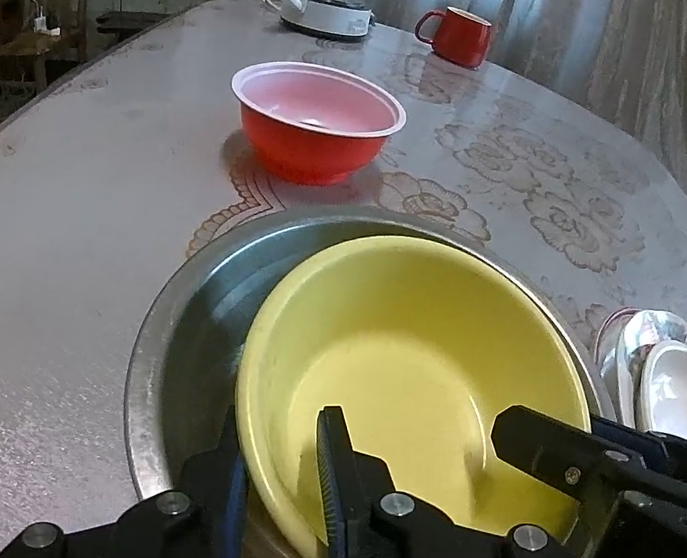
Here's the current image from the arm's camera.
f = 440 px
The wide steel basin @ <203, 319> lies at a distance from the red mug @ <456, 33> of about 26 in.
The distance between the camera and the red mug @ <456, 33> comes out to 24 in.
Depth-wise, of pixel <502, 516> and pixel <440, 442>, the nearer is pixel <502, 516>.
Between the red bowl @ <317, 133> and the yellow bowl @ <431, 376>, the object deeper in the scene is the red bowl.
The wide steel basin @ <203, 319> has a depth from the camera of 5 in.
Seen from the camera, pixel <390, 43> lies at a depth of 25 in.
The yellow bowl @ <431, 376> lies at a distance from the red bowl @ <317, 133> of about 6 in.
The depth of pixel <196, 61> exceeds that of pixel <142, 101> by 3 in.
